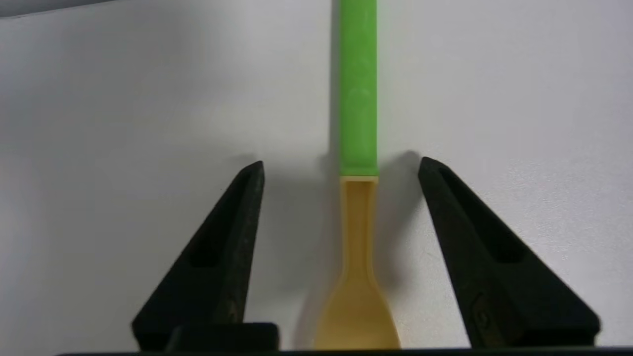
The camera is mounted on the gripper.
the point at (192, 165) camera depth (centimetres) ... 13
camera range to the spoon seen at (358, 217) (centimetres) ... 12
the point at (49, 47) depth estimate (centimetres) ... 13
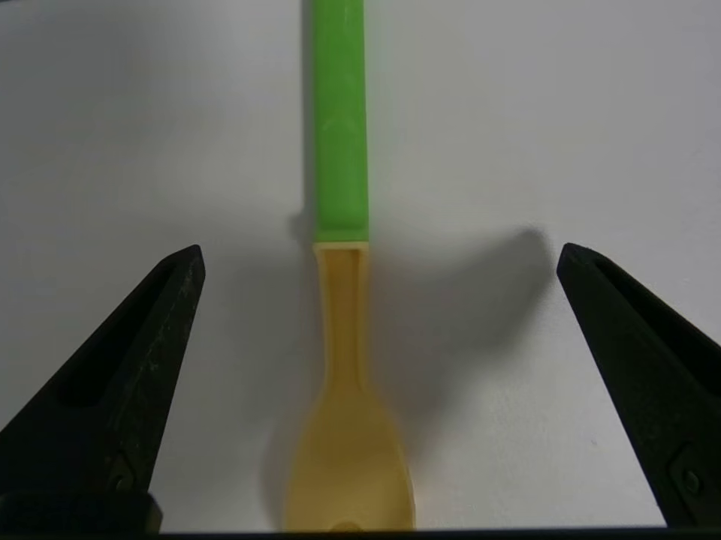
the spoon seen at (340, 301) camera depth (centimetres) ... 14
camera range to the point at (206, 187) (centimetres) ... 15
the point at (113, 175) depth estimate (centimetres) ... 15
